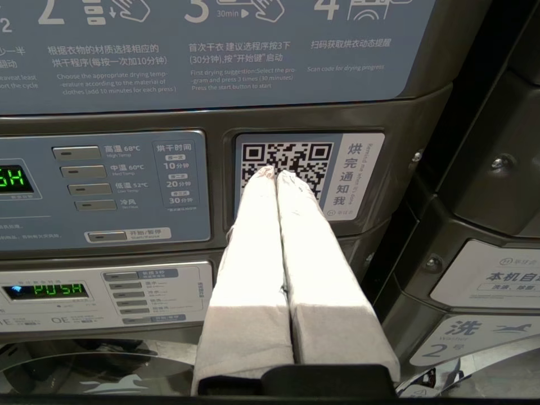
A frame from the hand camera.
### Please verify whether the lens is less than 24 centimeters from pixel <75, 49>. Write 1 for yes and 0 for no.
1

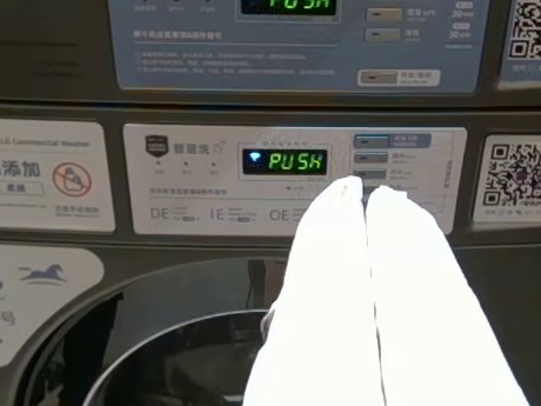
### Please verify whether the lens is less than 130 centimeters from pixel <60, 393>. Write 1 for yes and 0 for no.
1

